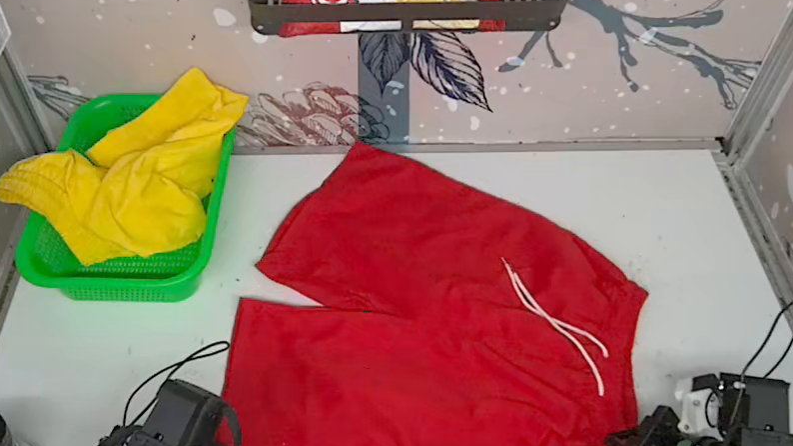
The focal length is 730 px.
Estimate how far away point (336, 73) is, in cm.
116.9
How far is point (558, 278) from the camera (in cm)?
105.3
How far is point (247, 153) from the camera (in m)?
1.258
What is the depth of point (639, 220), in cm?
113.8
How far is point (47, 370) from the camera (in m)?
0.986
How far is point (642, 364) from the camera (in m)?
0.971
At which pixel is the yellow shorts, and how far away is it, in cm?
(142, 185), 106.1 cm
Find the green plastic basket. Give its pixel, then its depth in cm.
(44, 259), 102.0 cm
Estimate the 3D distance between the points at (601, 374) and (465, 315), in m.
0.188
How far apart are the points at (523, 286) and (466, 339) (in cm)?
13.3
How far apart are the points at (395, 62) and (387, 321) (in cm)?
42.5
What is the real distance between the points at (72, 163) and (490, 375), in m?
0.660
